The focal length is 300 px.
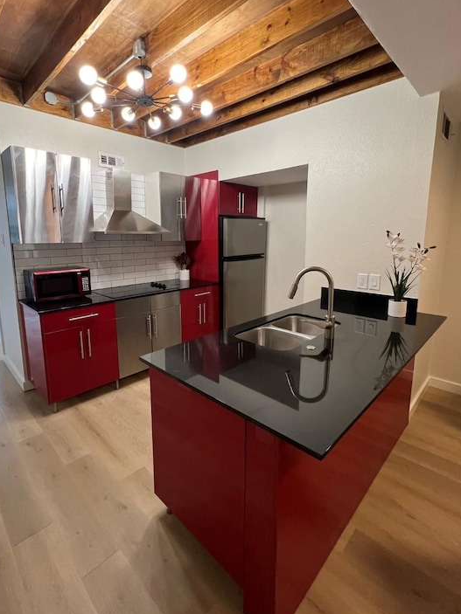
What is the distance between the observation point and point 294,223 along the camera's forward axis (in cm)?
358

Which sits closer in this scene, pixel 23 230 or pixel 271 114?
pixel 23 230

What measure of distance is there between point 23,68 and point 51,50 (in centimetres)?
57

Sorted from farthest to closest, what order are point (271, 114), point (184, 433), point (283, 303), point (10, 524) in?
point (283, 303) → point (271, 114) → point (10, 524) → point (184, 433)

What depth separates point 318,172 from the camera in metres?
2.49

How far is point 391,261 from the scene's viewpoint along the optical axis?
7.36ft

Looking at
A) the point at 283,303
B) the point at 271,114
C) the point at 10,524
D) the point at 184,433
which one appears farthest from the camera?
the point at 283,303

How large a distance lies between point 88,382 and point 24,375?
0.72m

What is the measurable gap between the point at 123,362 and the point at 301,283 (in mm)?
1955

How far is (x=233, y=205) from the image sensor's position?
3510 millimetres

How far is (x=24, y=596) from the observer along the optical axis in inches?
51.5

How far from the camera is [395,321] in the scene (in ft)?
6.56

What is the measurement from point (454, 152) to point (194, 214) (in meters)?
2.51

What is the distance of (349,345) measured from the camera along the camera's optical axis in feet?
5.27

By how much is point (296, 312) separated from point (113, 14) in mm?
2215

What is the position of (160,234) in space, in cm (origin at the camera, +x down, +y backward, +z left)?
(-86, -337, 82)

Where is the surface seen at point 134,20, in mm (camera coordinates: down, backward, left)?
(-1782, -1683, 597)

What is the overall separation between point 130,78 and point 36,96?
1.30 metres

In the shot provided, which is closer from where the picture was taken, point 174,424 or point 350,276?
point 174,424

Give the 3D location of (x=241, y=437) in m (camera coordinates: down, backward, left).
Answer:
(0.45, -1.08, -0.04)

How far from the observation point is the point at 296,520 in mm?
1137

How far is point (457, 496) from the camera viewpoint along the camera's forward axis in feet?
6.25
